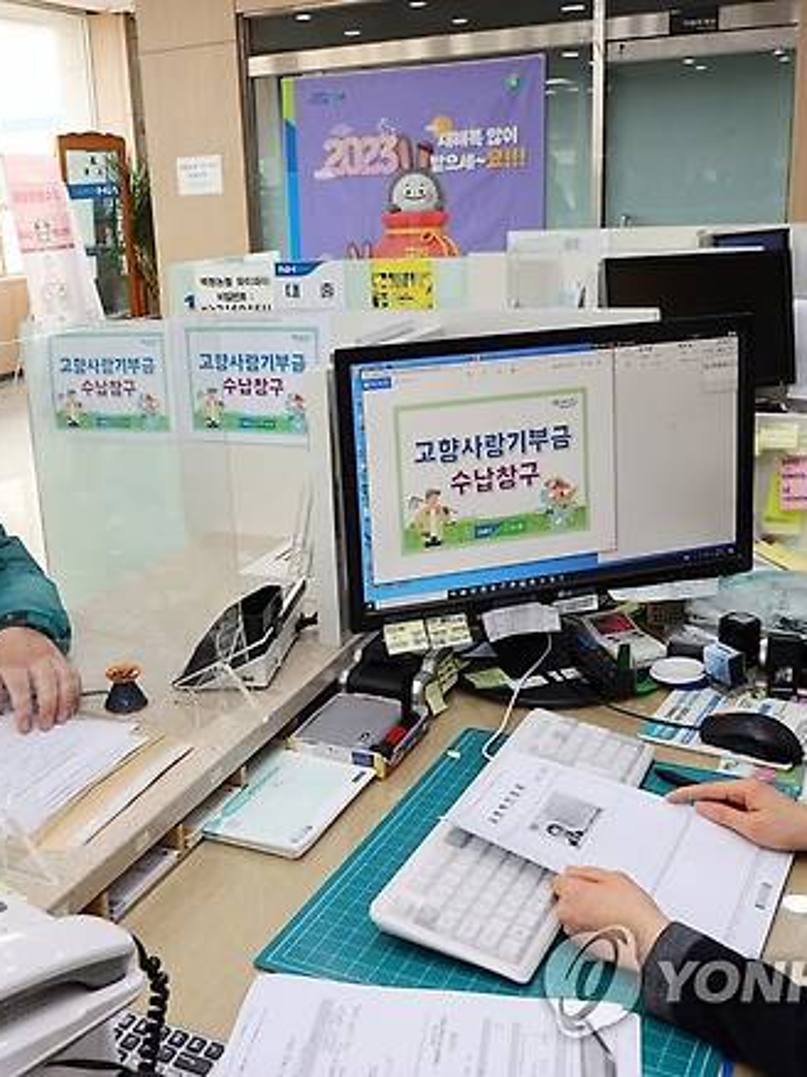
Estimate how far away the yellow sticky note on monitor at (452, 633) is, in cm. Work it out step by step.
Opposite edges: (426, 630), (471, 630)
True size ≈ 6.6 cm
Size in pixels = 471 - 426 = 45 px
Focal length ≈ 1110 px
Depth = focal length × true size / size in pixels = 1110 × 6.6 / 45 = 162.8 cm
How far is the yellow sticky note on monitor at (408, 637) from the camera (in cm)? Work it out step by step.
Opposite edges: (383, 641), (427, 634)
True size ≈ 6.4 cm
Size in pixels = √((427 - 383)² + (641 - 634)²) = 45 px
Depth = focal length × true size / size in pixels = 1110 × 6.4 / 45 = 157.9 cm
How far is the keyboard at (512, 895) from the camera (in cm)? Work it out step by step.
Opposite edges: (575, 719), (445, 955)
True size ≈ 27.0 cm
Size in pixels = √((575 - 445)² + (955 - 719)²) = 269 px
Depth = focal length × true size / size in pixels = 1110 × 27.0 / 269 = 111.4 cm
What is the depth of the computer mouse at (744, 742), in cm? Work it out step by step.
Opposite edges: (701, 721), (803, 755)
True size ≈ 13.9 cm
Size in pixels = √((803 - 701)² + (755 - 721)²) = 108 px
Depth = focal length × true size / size in pixels = 1110 × 13.9 / 108 = 142.9 cm
